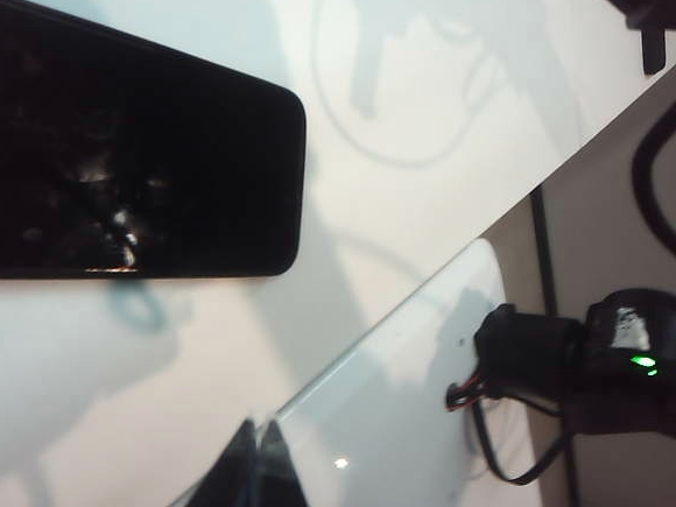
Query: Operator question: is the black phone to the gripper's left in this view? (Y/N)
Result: Y
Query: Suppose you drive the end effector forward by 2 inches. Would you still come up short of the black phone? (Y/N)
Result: Y
